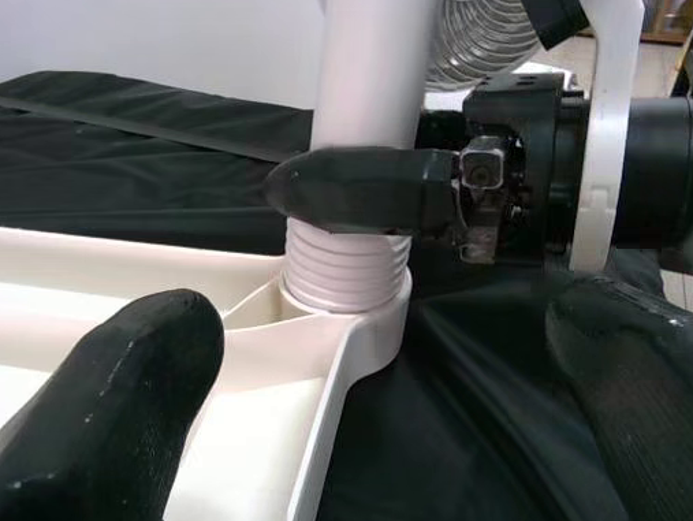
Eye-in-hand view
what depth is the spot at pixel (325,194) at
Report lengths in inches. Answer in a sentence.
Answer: The depth is 7.4 inches.
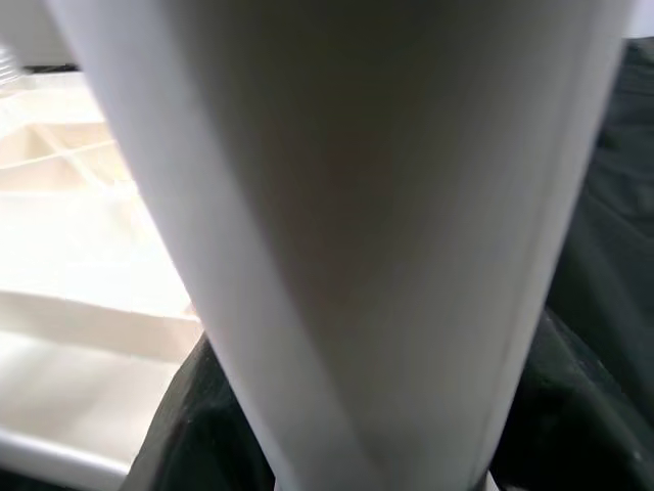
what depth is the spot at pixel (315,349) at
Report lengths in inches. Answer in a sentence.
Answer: The depth is 2.3 inches.
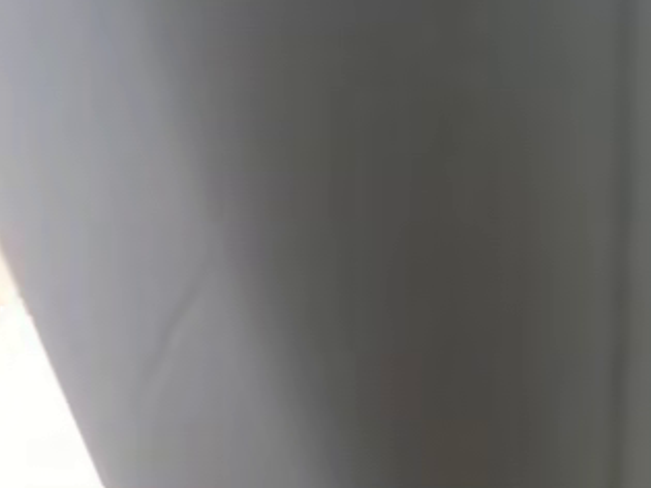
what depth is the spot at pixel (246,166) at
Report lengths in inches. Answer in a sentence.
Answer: The depth is 1.8 inches.
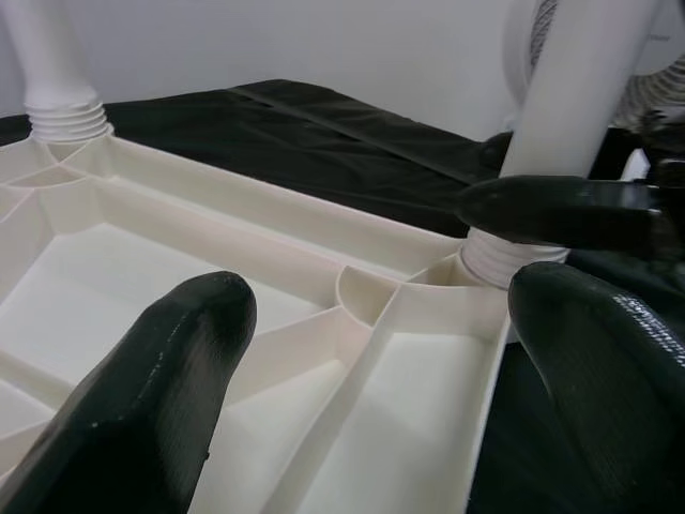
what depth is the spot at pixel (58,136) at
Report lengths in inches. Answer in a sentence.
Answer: The depth is 11.4 inches.
